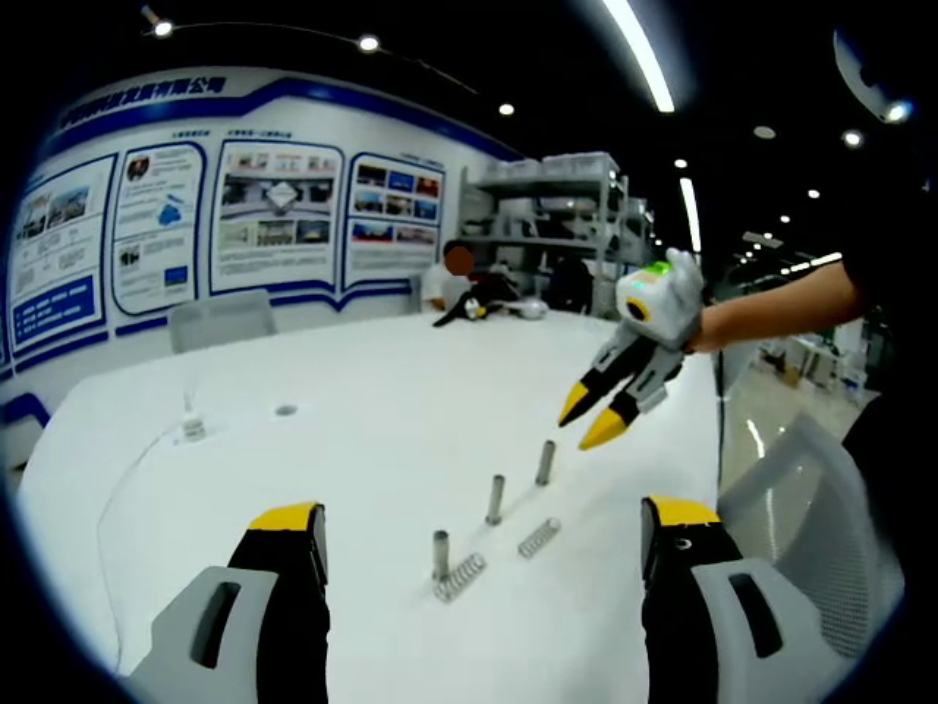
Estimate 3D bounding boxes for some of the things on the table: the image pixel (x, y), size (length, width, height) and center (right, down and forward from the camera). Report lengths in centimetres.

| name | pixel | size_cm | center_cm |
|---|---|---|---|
| metal cylindrical pin | [440, 541] | [0.9, 0.8, 5.7] | [-2.4, 16.1, 20.2] |

